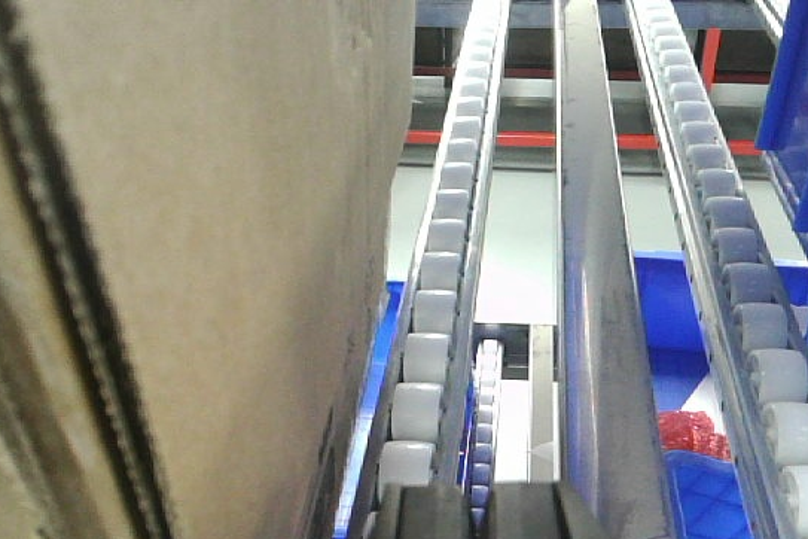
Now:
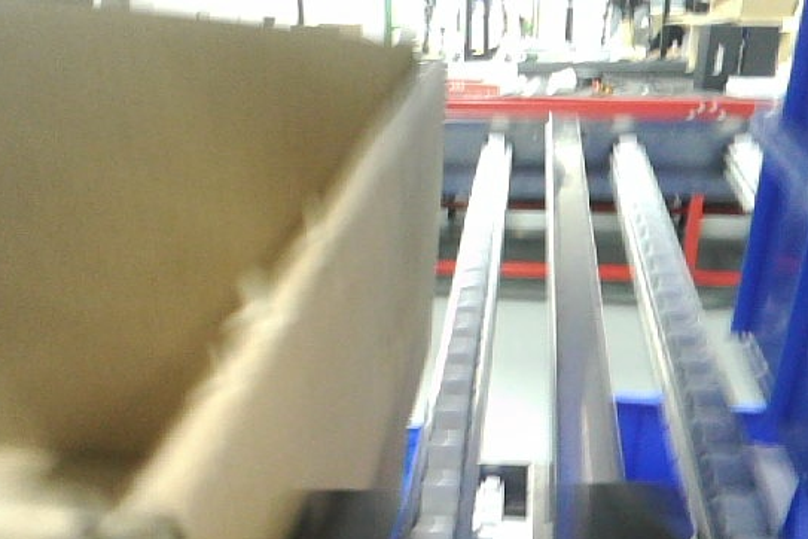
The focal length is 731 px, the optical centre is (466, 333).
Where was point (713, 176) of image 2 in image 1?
[735, 5]
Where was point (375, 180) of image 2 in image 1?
out of view
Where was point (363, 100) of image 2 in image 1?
out of view
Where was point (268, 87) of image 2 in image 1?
out of view
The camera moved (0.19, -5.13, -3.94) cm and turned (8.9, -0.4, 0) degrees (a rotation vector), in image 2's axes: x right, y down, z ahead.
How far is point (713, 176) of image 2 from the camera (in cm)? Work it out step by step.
Match in image 1: (735, 5)
Lens distortion: small
Without the rotation = (735, 5) rotated by (-8.9, 0.4, 0) degrees = (726, 133)
Parallax in y = 133 − 176 = -43 px
Pixels from centre = 133 − 333 = -200 px
Depth = (focal length × move down − pixels from centre × move ahead) ÷ parallax = (731 × (-5.13) − (-200) × (-3.94)) ÷ (-43) = (-3750.03 − 788) ÷ (-43) = -4538.03 ÷ (-43) = 105.5 cm
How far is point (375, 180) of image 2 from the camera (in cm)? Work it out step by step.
Match in image 1: out of view, so can't triangulate
Depth ≈ 18.7 cm
